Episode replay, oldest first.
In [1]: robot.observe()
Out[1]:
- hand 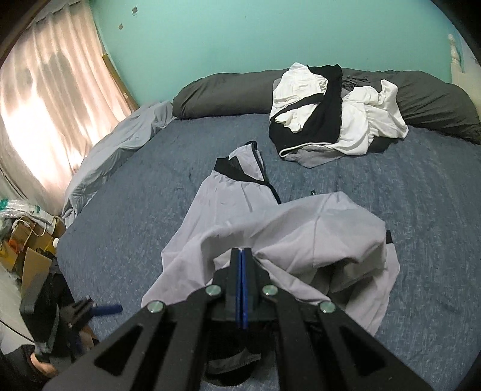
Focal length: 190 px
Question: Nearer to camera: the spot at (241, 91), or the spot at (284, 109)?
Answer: The spot at (284, 109).

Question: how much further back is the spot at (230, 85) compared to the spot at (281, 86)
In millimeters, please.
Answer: 199 mm.

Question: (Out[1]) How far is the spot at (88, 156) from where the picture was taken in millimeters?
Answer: 1016 mm.

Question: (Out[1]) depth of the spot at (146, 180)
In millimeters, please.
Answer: 710 mm.

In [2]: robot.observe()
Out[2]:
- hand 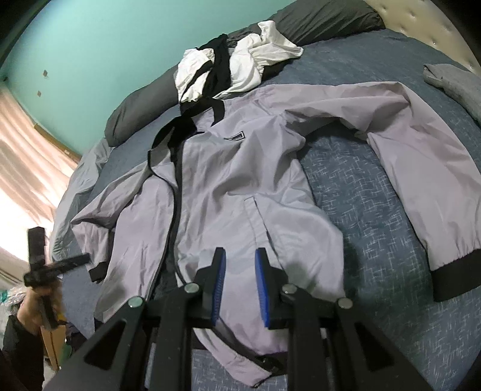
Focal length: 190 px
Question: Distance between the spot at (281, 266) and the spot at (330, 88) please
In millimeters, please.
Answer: 342 mm.

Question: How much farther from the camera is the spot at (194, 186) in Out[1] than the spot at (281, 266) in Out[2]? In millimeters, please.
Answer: 417 mm.

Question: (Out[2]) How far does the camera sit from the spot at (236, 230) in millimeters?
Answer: 237 mm.

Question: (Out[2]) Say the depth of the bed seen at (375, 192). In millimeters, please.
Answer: 192 mm.

